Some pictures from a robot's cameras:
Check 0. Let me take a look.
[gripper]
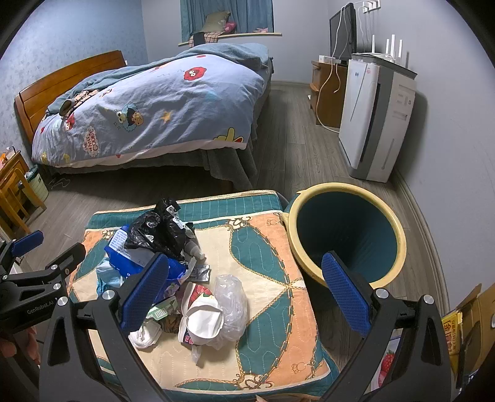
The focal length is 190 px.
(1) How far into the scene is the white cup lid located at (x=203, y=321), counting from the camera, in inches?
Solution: About 8.1 inches
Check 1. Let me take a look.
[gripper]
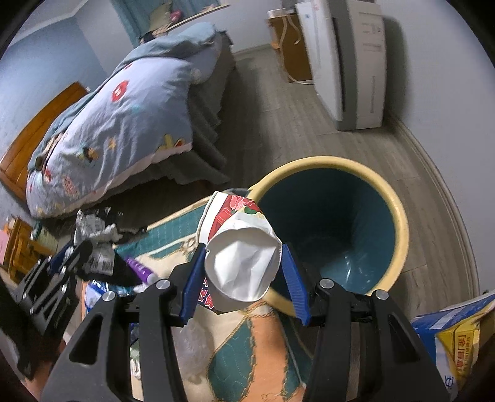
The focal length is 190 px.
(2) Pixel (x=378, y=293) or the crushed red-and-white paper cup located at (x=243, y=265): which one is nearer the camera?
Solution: Pixel (x=378, y=293)
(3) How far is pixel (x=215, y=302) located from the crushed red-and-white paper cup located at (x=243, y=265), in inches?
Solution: About 1.2 inches
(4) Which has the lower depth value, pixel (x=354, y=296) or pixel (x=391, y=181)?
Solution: Pixel (x=354, y=296)
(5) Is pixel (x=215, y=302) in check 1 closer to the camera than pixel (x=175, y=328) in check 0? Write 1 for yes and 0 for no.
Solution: 1
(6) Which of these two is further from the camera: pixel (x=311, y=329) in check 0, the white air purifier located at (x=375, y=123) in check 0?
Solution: The white air purifier located at (x=375, y=123) in check 0
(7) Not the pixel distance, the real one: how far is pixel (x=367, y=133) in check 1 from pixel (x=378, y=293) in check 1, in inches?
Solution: About 32.3 inches
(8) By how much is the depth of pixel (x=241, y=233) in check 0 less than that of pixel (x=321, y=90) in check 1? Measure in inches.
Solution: 14.9 inches
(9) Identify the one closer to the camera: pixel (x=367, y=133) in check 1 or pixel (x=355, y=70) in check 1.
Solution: Pixel (x=355, y=70) in check 1
